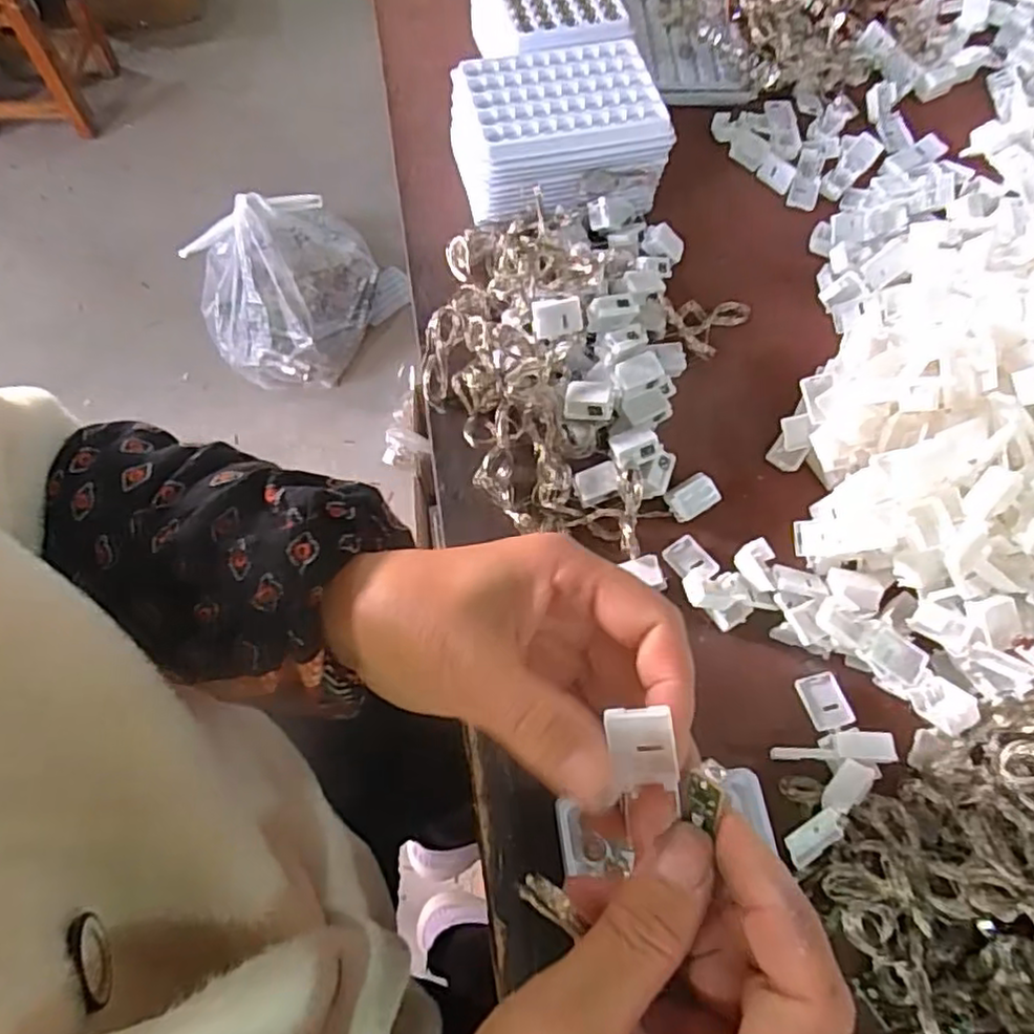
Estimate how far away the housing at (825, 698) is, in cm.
35.6
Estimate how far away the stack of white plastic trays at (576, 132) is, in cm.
47.5
